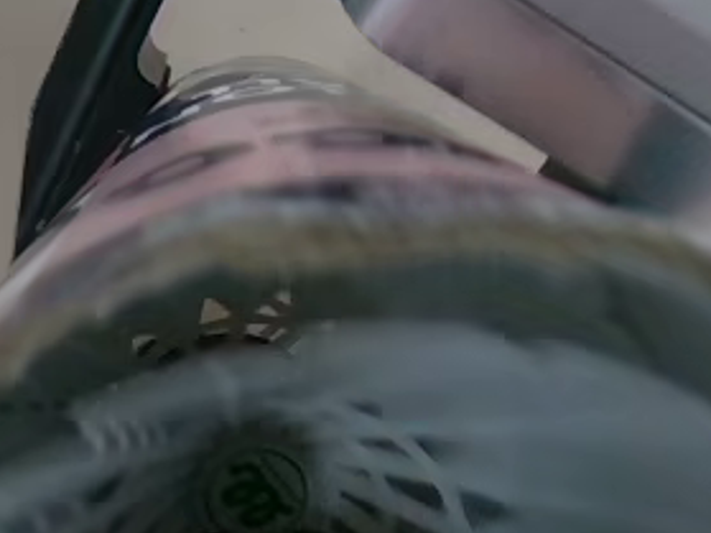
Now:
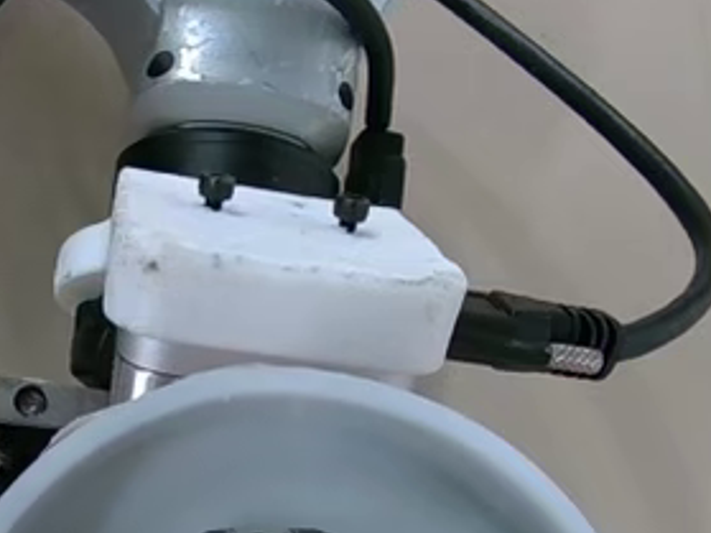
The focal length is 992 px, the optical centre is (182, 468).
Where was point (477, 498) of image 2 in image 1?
moved
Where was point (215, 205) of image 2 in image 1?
moved
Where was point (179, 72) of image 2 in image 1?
moved
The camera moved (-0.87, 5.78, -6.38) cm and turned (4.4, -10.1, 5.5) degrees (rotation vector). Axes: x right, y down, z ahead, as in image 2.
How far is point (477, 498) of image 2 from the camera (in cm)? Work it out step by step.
Match in image 1: it moved, so can't triangulate
Depth ≈ 9.4 cm
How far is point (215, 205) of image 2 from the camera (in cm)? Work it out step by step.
Match in image 1: it moved, so can't triangulate
Depth ≈ 14.1 cm
